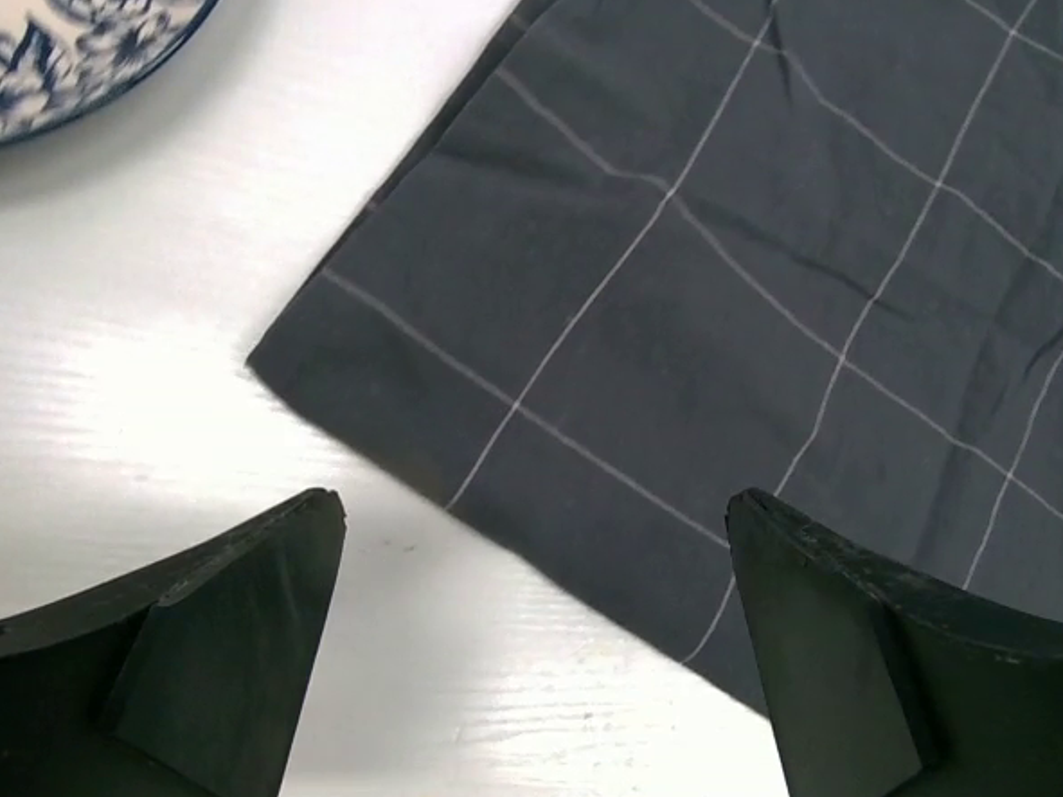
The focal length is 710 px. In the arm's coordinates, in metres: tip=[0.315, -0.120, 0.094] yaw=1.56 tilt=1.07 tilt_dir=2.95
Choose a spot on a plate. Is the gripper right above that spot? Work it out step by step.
Plate: at (67, 49)
Where the gripper would land: (465, 515)
Error right in the image ≈ -0.116 m
Error up in the image ≈ 0.128 m
Image right, in the arm's axes = (cos(yaw), sin(yaw)) = (cos(1.56), sin(1.56)) = (0.011, 1.000)
Image up, in the arm's axes = (-sin(yaw), cos(yaw)) = (-1.000, 0.011)
Move = error right × image right + error up × image up = -0.116 × (0.011, 1.000) + 0.128 × (-1.000, 0.011) = (-0.129, -0.115) m
New position = tip + move = (0.315, -0.120) + (-0.129, -0.115) = (0.186, -0.235) m
Length of the move = √((-0.129)² + (-0.115)²) = 0.173 m
Lined up (within 0.02 m)? 0.173 ≥ 0.02, so no
